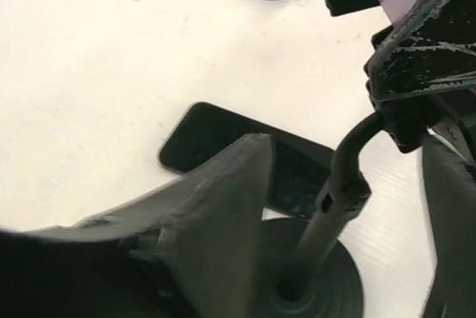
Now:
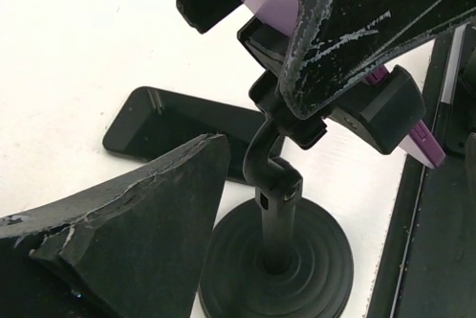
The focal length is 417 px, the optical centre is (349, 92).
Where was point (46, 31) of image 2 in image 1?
[118, 35]
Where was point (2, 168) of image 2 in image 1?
[65, 169]
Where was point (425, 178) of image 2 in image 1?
hidden
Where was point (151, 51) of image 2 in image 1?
[213, 65]
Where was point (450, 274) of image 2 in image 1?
out of view
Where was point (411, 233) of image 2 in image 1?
hidden
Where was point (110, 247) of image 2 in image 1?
on the gripper
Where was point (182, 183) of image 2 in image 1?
on the gripper
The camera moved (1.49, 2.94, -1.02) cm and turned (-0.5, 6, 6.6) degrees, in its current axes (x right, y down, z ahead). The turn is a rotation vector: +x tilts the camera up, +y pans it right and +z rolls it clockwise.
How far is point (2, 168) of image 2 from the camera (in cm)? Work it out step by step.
Same point in image 1: (65, 169)
Lens distortion: too large to triangulate
Depth by eye: about 32.6 cm
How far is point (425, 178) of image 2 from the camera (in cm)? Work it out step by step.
Same point in image 1: hidden, so can't triangulate
Depth by eye: about 37.0 cm
